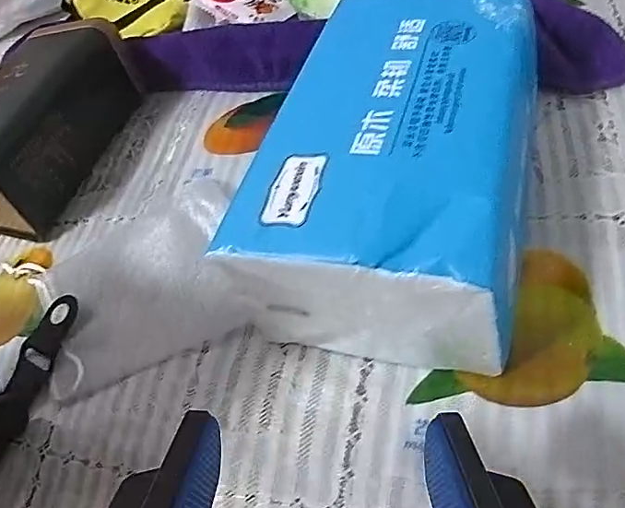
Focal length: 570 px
Input: At what distance from the camera does the spot at pixel column 447, row 14 appear? Use a full sentence.
Output: The depth of the spot at pixel column 447, row 14 is 8.2in.
Input: From the camera, how far is the spot at pixel column 442, row 152? Use a full sentence.
Output: The camera sees the spot at pixel column 442, row 152 at a depth of 6.5in.
Input: How distant is the spot at pixel column 359, row 412 from the spot at pixel column 483, row 192? Use a full sentence.
Output: A string stretched from the spot at pixel column 483, row 192 to the spot at pixel column 359, row 412 would measure 3.2in.
Input: Is the spot at pixel column 483, row 192 nearer the camera than the spot at pixel column 359, row 412, or is it the reverse? Use a full sentence.
Output: Comparing the spot at pixel column 483, row 192 and the spot at pixel column 359, row 412, the smaller distance from the camera belongs to the spot at pixel column 483, row 192.
Input: Hey, which is nearer the camera, the spot at pixel column 48, row 204 or the spot at pixel column 406, row 291? Use a full sentence.
Output: Weighing the spot at pixel column 48, row 204 against the spot at pixel column 406, row 291 for camera distance, the nearer is the spot at pixel column 406, row 291.
Input: Could you estimate how far the spot at pixel column 430, row 45 is from the camera? Use a full sentence.
Output: Along the camera's viewing axis, the spot at pixel column 430, row 45 is 7.8in out.
